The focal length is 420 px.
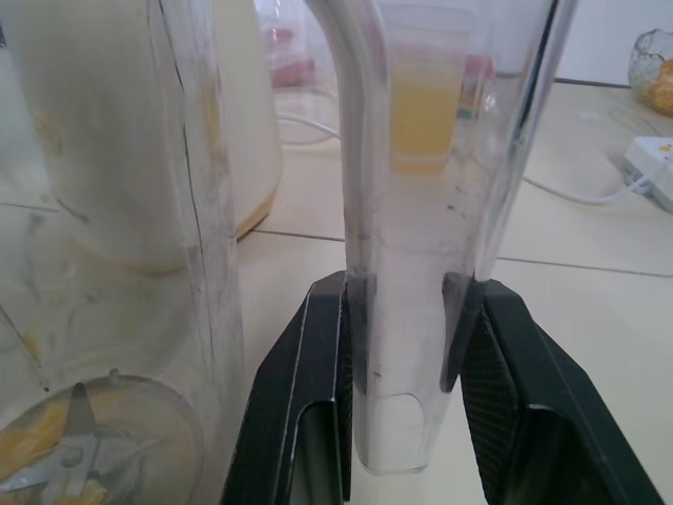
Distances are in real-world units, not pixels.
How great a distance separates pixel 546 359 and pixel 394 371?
0.03 m

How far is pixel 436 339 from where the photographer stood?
7.5 cm

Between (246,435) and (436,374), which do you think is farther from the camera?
(436,374)

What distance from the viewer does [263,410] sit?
0.06 meters

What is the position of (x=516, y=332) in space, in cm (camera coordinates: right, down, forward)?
(3.0, 1.3, 6.7)

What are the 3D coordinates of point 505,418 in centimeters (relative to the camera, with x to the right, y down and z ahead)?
(2.6, 2.5, 6.3)

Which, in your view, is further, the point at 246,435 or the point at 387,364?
the point at 387,364

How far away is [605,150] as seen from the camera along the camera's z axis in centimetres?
37.3

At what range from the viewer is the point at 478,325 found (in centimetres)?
7.2

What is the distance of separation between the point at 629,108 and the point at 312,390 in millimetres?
556

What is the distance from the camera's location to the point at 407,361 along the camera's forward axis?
7.8 centimetres

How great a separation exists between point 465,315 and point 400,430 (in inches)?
1.46

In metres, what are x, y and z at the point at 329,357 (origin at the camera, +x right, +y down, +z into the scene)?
(-0.001, 0.016, 0.064)

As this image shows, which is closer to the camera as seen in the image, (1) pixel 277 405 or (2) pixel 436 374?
(1) pixel 277 405

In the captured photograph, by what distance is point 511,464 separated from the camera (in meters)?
0.06

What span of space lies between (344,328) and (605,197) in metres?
0.32

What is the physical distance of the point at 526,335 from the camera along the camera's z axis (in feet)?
0.22

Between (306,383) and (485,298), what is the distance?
0.117 ft

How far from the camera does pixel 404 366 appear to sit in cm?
7.9

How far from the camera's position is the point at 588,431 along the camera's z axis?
5.6 cm

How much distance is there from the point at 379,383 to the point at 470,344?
0.065 ft
